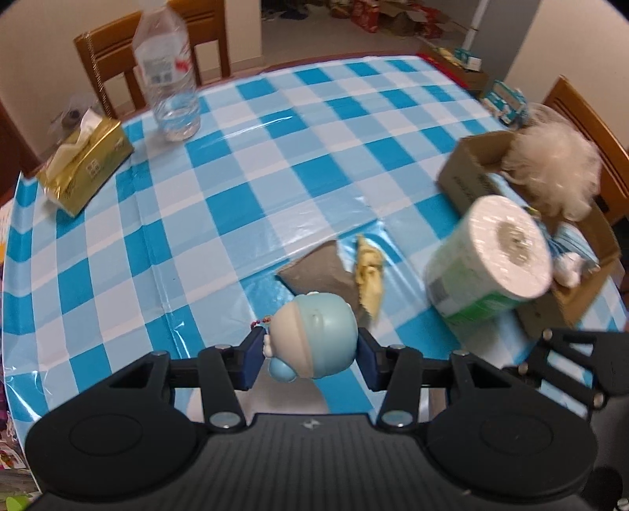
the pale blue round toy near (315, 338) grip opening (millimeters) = 43
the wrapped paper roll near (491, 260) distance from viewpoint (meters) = 0.203
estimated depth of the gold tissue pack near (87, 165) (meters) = 0.284
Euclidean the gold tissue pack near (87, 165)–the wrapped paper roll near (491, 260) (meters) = 0.463
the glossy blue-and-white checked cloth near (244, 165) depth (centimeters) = 35.0
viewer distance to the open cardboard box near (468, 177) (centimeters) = 30.0
